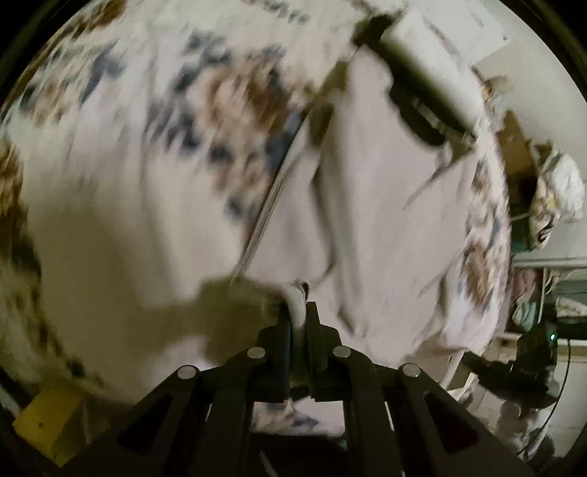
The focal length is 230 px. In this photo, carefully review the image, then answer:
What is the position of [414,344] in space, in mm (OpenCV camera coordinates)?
(150, 122, 240)

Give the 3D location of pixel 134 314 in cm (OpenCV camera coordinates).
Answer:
(-12.6, 5.2, 13.9)

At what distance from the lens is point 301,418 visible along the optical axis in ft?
0.614

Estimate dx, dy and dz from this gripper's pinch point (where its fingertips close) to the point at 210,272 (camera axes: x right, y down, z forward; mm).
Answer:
(-65, -16, 33)

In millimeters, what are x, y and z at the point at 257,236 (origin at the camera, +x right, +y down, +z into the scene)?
(-30, -9, 179)

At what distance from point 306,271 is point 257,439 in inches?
7.10

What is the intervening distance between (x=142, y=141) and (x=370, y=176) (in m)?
0.217

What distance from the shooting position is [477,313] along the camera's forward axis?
0.331m

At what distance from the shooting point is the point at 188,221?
6.27 inches

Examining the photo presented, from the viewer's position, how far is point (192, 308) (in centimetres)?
15.7

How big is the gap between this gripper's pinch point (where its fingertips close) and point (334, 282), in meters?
0.072

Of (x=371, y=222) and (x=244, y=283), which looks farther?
(x=371, y=222)

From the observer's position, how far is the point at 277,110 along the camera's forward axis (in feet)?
0.645

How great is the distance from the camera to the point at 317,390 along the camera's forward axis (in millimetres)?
63

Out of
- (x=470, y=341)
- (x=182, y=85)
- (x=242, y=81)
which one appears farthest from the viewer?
(x=470, y=341)

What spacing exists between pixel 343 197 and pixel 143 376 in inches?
9.35

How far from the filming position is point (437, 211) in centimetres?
25.9

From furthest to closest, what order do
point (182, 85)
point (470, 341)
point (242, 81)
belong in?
point (470, 341) → point (242, 81) → point (182, 85)

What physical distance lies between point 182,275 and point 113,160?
11.5 centimetres

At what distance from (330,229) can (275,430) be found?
21.0cm

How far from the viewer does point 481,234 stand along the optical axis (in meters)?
0.357

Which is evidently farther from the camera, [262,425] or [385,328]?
[385,328]

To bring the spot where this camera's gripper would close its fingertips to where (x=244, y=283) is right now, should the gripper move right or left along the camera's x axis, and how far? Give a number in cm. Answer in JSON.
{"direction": "left", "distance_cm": 4.0}

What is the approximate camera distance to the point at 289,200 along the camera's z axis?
0.187 m

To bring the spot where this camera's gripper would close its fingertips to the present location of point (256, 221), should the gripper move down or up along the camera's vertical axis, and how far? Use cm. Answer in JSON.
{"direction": "up", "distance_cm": 5.6}

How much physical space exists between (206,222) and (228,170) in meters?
0.047
